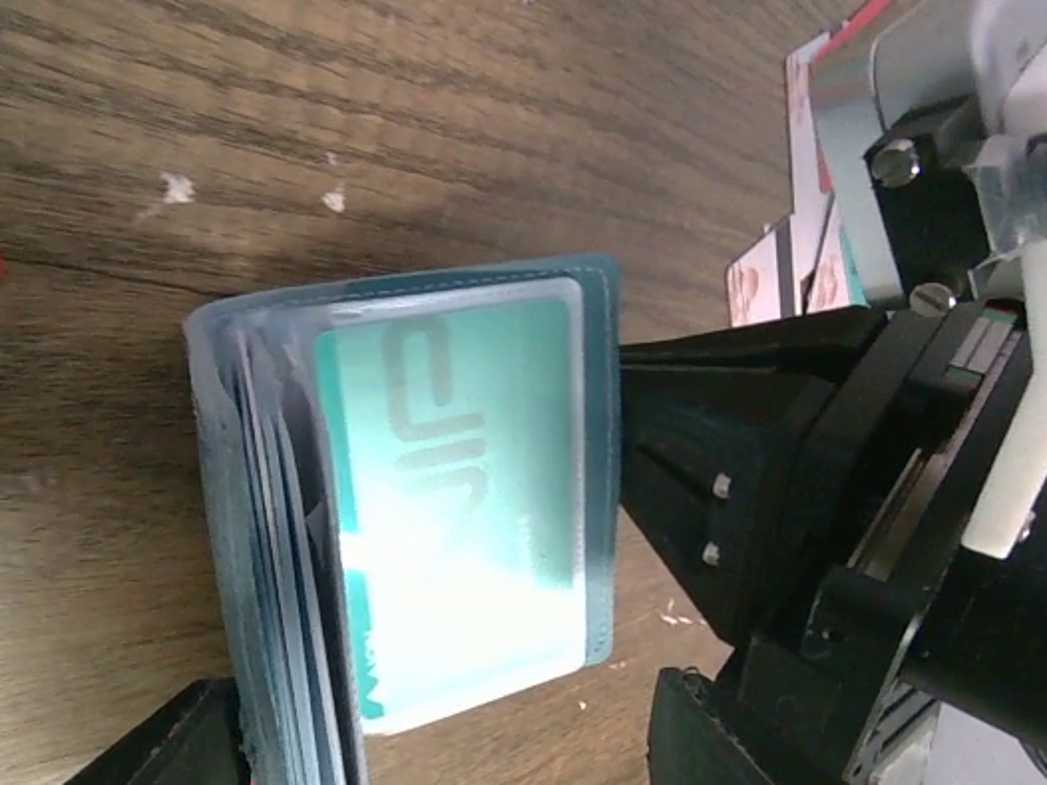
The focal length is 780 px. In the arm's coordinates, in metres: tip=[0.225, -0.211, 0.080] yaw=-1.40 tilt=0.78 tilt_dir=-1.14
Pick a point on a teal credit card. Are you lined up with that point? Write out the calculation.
Teal credit card: at (458, 491)
Spot straight below the gripper: (177, 553)
Gap right in the picture ≈ 0.041 m
Gap up in the picture ≈ 0.011 m
Picture right, in the arm's axes = (cos(yaw), sin(yaw)) = (cos(-1.40), sin(-1.40)) = (0.170, -0.985)
Picture up, in the arm's axes = (-sin(yaw), cos(yaw)) = (0.985, 0.170)
Move = gap right * picture right + gap up * picture up = 0.041 * (0.170, -0.985) + 0.011 * (0.985, 0.170) = (0.018, -0.039) m
New position = tip + move = (0.225, -0.211) + (0.018, -0.039) = (0.243, -0.250) m
Length of the move = sqrt(0.018^2 + (-0.039)^2) = 0.043 m
Lined up (within 0.02 m)? 0.043 >= 0.02, so no
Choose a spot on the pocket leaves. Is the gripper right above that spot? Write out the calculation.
Pocket leaves: at (269, 608)
Spot straight below the gripper: (177, 553)
Gap right in the picture ≈ -0.013 m (as if seen from straight overhead; perspective puts the point's pixel right of the landing spot)
Gap up in the picture ≈ 0.013 m (as if seen from straight overhead; perspective puts the point's pixel below the landing spot)
Picture right, in the arm's axes = (cos(yaw), sin(yaw)) = (cos(-1.40), sin(-1.40)) = (0.170, -0.985)
Picture up, in the arm's axes = (-sin(yaw), cos(yaw)) = (0.985, 0.170)
Move = gap right * picture right + gap up * picture up = -0.013 * (0.170, -0.985) + 0.013 * (0.985, 0.170) = (0.011, 0.015) m
New position = tip + move = (0.225, -0.211) + (0.011, 0.015) = (0.236, -0.196) m
Length of the move = sqrt(0.011^2 + 0.015^2) = 0.019 m
Lined up (within 0.02 m)? 0.019 < 0.02, so yes
